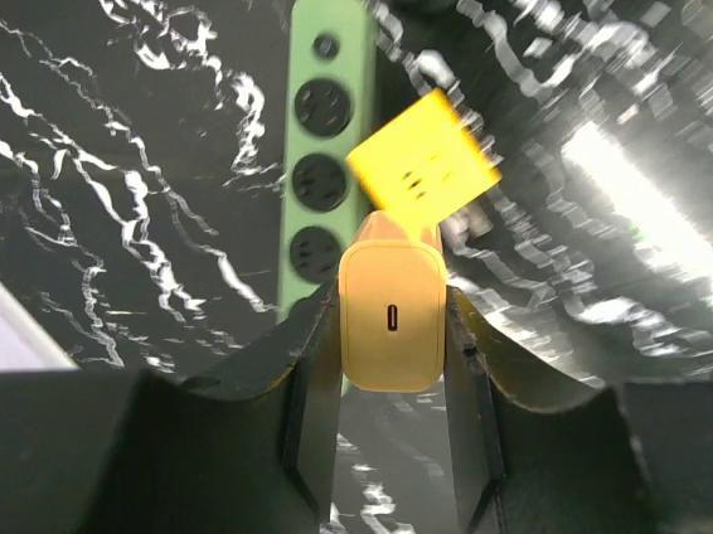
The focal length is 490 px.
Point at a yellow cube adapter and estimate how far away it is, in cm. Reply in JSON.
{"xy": [393, 275], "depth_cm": 12.4}
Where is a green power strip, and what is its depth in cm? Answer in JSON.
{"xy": [331, 52], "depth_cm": 28.8}
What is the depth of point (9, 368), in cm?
38.8
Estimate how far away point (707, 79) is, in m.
0.29
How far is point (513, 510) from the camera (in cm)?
7.0
